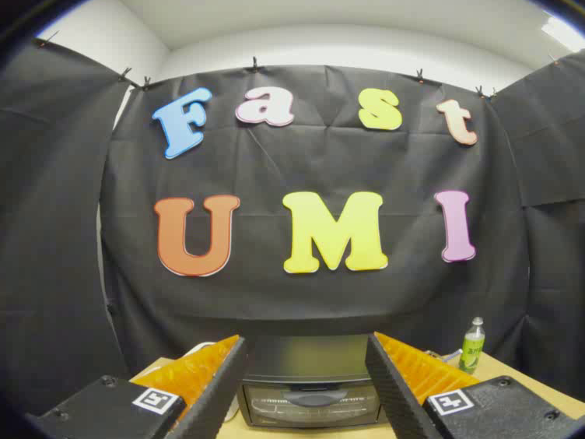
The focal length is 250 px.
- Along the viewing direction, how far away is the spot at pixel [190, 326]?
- Its depth is about 0.742 meters.
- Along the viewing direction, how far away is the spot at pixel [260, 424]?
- Its depth is about 0.345 meters.
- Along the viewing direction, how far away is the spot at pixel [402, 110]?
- Its depth is about 1.049 meters.
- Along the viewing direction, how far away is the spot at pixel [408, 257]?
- Its depth is about 0.809 meters.
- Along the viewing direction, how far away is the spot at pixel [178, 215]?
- Its depth is about 0.865 meters.
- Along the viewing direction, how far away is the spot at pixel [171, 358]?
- Its depth is about 0.727 meters.
